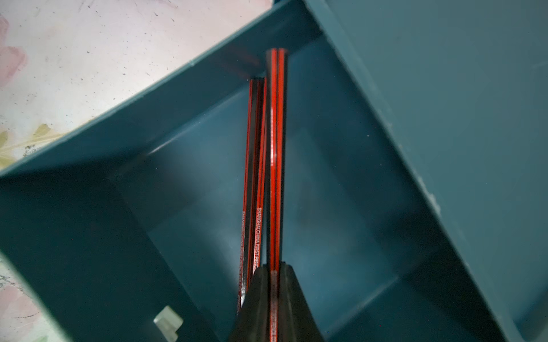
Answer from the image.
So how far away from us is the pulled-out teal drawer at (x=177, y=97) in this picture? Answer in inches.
3.7 inches from the camera.
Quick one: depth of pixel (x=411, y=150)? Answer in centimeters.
About 7.4 centimeters.
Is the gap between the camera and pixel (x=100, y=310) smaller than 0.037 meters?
No
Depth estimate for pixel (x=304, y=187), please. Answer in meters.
It's roughly 0.141 meters from the lens.
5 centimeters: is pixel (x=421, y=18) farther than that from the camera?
Yes
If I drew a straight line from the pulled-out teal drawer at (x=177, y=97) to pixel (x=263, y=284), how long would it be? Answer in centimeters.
About 8.9 centimeters.
